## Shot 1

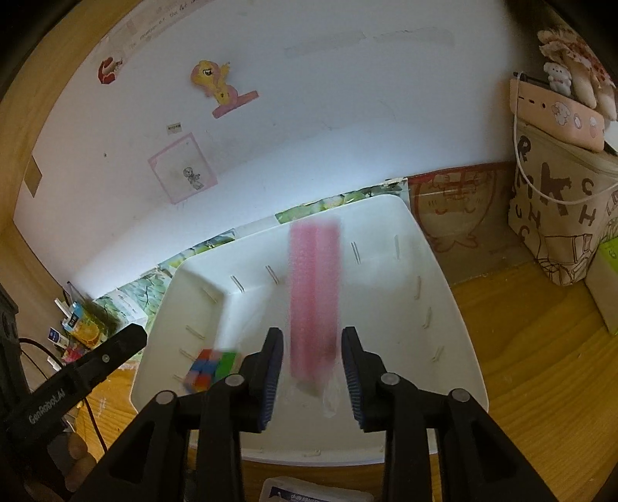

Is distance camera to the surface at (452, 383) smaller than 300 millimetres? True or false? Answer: True
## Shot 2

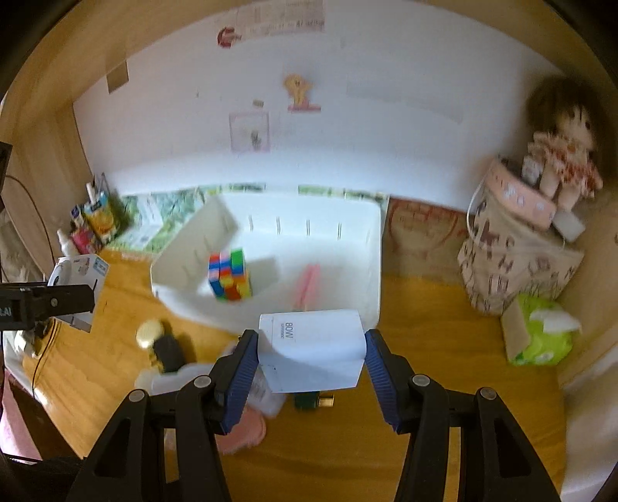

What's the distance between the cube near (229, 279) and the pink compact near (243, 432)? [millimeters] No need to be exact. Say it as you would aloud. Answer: Two hundred millimetres
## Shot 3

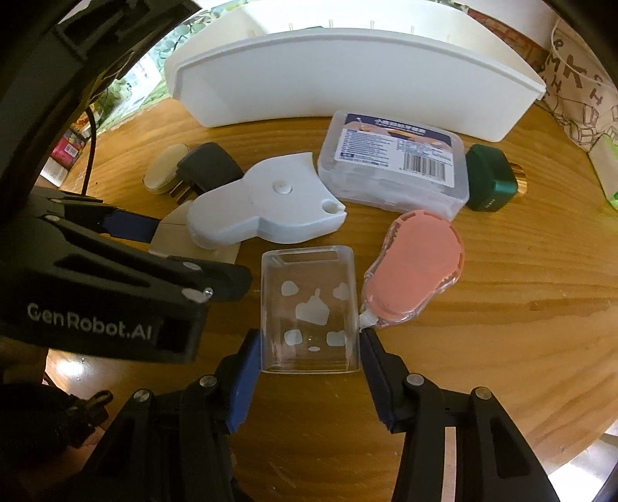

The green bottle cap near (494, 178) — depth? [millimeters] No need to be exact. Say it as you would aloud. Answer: One hundred three millimetres
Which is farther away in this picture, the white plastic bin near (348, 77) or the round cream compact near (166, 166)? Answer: The round cream compact
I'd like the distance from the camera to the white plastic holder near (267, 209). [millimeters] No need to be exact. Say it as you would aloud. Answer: One hundred twenty millimetres
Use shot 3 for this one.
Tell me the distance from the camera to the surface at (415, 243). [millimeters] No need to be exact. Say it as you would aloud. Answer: One hundred twenty-one millimetres
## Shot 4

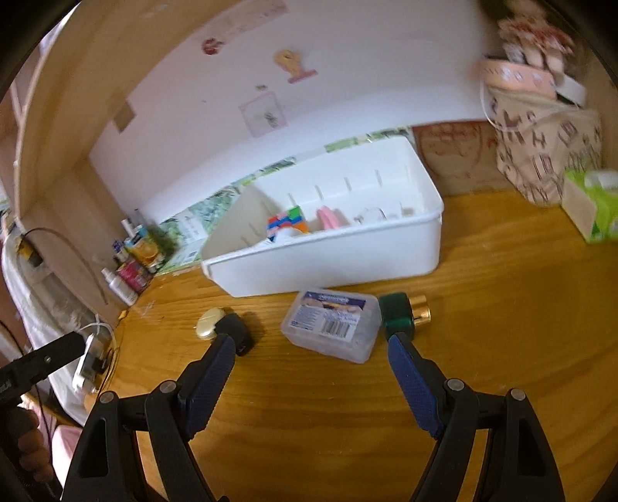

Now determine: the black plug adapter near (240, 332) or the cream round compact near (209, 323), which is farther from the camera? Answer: The cream round compact
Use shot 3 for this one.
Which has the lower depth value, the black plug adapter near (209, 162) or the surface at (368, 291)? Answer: The surface at (368, 291)
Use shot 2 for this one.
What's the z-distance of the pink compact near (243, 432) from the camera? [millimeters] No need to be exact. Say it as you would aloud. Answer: Two hundred eleven millimetres
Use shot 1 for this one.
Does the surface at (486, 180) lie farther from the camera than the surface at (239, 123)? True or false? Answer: True
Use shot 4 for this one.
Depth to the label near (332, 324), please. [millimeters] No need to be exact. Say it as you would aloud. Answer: Two hundred nine millimetres
